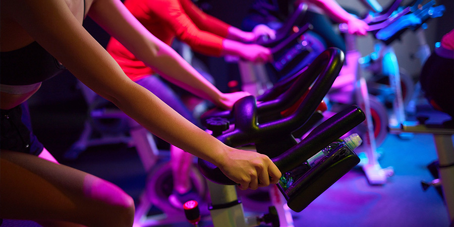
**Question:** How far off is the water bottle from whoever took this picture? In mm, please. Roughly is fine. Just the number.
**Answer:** 651

